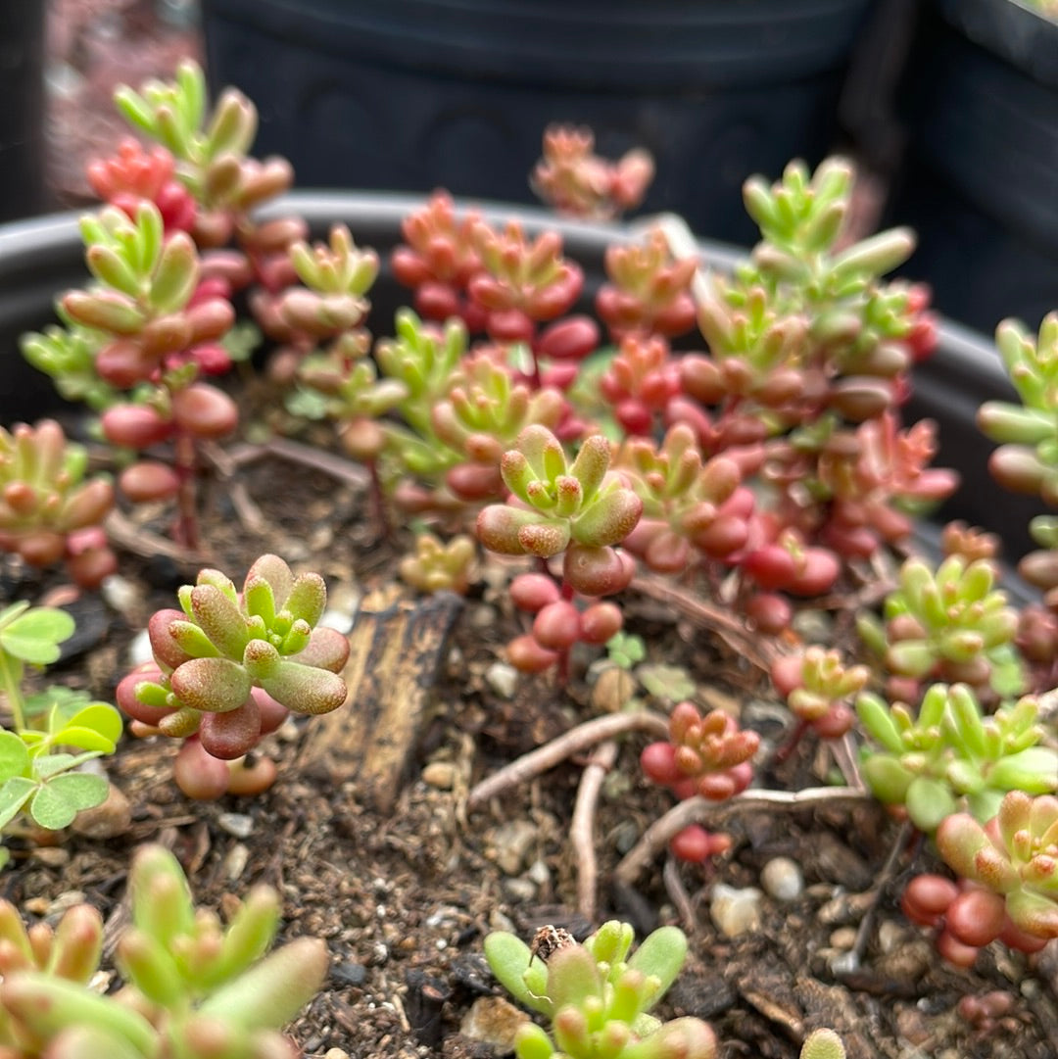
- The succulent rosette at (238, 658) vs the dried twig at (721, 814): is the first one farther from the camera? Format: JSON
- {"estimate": false}
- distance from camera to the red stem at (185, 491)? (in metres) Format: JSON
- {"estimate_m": 0.302}
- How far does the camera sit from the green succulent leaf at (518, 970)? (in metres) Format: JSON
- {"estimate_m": 0.221}
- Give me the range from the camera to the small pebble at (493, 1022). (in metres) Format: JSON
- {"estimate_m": 0.241}
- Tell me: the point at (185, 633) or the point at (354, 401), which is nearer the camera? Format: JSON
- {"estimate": "point at (185, 633)"}
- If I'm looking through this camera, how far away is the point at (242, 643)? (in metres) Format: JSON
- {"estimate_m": 0.222}
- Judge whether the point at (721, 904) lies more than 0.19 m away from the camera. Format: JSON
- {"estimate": true}
